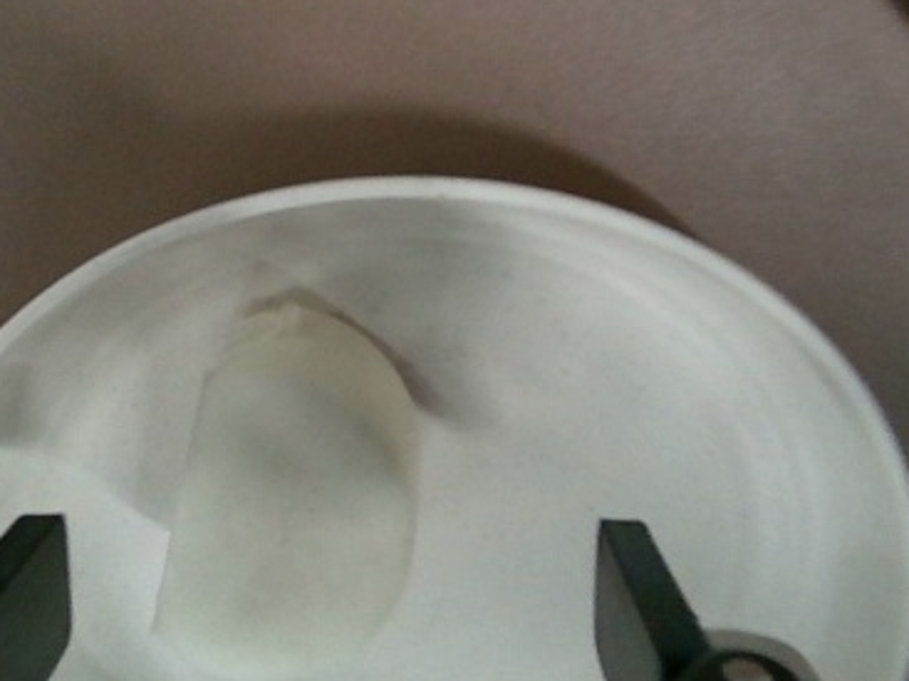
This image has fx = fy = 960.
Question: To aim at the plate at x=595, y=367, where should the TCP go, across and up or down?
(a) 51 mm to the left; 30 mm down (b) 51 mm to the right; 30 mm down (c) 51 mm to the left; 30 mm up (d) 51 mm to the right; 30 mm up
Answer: d

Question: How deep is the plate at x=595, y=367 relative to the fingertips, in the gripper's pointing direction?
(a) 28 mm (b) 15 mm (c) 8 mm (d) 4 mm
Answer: a

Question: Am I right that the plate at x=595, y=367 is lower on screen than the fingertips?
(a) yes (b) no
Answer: b

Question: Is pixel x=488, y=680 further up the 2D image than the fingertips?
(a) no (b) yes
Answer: a

